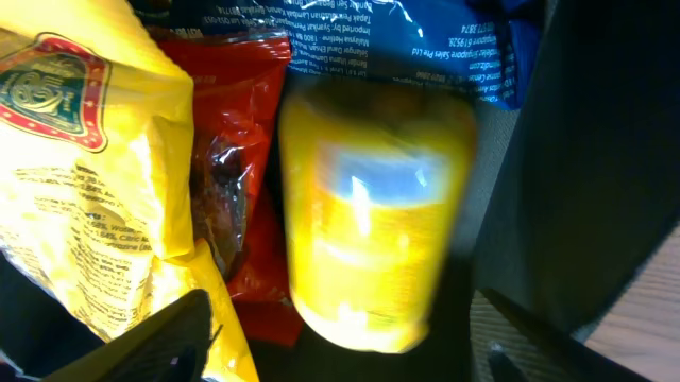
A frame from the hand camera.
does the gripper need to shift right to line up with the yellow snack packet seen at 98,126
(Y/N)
N
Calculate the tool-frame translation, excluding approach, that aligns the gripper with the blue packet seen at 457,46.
right by 2.9 cm; up by 6.8 cm
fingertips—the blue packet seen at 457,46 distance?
approx. 7.7 cm
